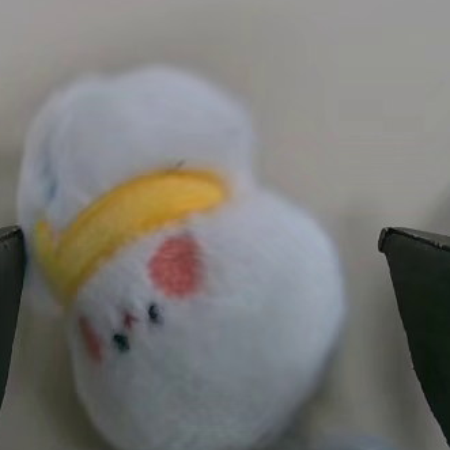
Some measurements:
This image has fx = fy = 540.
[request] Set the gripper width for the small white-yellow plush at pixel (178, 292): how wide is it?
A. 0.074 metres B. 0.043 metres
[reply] B.
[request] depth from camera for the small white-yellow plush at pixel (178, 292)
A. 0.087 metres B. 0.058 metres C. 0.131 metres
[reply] A.
